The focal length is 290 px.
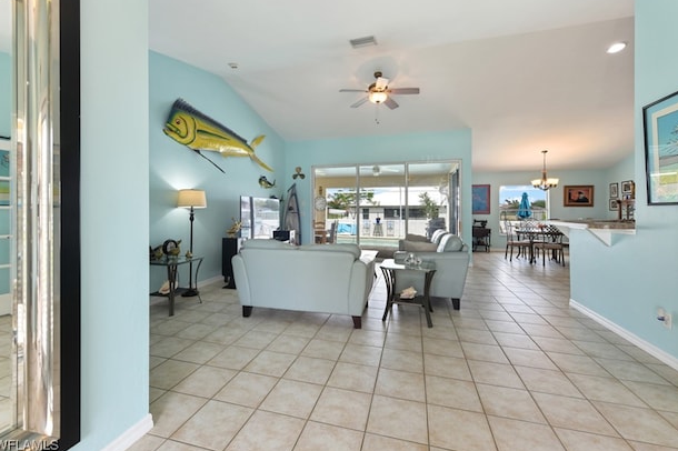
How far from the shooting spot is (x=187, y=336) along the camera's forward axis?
107 inches

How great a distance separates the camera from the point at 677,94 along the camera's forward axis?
2.06 metres

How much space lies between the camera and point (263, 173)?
21.0 feet

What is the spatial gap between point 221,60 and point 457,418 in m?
4.87

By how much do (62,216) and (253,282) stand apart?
83.4 inches

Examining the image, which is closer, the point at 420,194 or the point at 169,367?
the point at 169,367

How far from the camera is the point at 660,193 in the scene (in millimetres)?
2229

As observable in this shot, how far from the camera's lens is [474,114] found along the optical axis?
5.68 m

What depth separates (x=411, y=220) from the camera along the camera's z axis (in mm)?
7046

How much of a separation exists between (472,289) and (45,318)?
468cm

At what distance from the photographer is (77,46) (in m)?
1.16

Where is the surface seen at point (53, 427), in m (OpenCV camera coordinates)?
(-1.11, 0.79, 1.13)

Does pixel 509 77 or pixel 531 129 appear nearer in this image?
pixel 509 77

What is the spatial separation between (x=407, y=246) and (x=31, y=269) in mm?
3873

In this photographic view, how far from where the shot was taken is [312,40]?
139 inches

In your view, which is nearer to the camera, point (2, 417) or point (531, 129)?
point (2, 417)

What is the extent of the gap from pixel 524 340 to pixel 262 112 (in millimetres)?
5908

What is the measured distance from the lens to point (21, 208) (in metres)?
1.09

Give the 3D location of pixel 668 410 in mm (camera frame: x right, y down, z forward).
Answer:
(1922, 1078, 1702)

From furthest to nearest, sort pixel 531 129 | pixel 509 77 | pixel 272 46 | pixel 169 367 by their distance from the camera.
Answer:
pixel 531 129, pixel 509 77, pixel 272 46, pixel 169 367

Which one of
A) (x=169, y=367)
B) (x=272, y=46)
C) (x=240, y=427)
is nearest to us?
(x=240, y=427)

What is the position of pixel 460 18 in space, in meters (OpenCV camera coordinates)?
(1.32, -2.26, 3.11)

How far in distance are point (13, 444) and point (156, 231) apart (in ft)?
10.1
